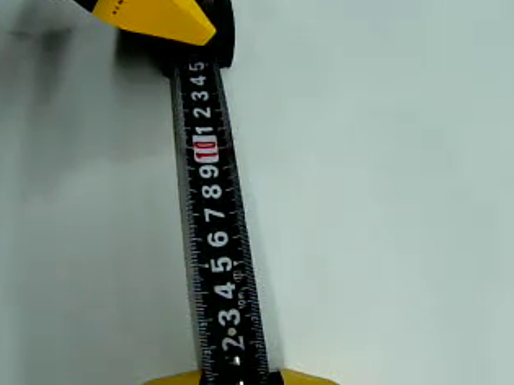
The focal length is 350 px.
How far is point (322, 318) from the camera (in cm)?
13.0
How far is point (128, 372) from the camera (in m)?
0.126
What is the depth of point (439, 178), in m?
0.146
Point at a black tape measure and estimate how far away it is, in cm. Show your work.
Position in the image: (222, 274)
Edge pixels: (187, 235), (245, 226)
Span in the image = √((245 - 187)² + (235 - 226)²) = 59 px
Physical span ≈ 2.1 cm
Depth = focal length × physical span / span in the image = 350 × 2.1 / 59 = 12.5 cm
